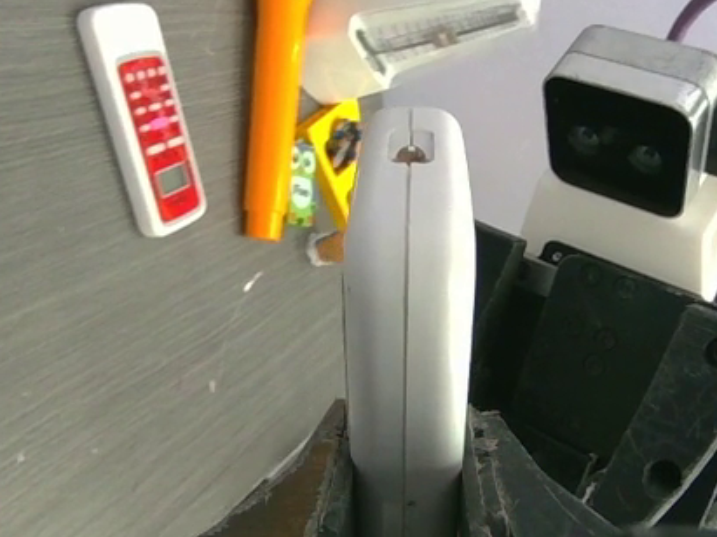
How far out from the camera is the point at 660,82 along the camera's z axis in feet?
0.59

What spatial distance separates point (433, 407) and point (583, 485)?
0.12 meters

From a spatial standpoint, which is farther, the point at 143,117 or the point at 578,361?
the point at 143,117

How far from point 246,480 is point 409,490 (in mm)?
502

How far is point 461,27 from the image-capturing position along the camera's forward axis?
1.963 feet

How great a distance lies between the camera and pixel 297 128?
64.7cm

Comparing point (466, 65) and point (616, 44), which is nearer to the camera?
point (616, 44)

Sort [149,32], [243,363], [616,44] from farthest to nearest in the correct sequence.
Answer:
1. [243,363]
2. [149,32]
3. [616,44]

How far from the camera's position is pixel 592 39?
0.20 meters

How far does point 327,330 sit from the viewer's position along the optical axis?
692 mm

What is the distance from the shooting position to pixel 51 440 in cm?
42.0

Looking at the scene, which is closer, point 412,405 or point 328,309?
point 412,405

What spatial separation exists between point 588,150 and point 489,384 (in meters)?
0.07

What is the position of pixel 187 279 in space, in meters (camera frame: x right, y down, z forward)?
(-0.114, 0.009, 0.524)

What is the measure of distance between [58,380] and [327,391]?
0.30 metres

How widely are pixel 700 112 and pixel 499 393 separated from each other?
0.312ft

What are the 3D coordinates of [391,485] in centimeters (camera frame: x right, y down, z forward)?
(0.5, 3.0, 10.3)

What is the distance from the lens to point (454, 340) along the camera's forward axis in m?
0.10

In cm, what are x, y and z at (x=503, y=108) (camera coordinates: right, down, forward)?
(15.5, -16.8, 79.8)

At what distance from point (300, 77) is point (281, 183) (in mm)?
116

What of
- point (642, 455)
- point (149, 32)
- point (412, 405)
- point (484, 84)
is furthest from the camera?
point (484, 84)

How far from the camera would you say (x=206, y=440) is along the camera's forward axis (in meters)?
0.54

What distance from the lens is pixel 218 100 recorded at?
55.7 centimetres
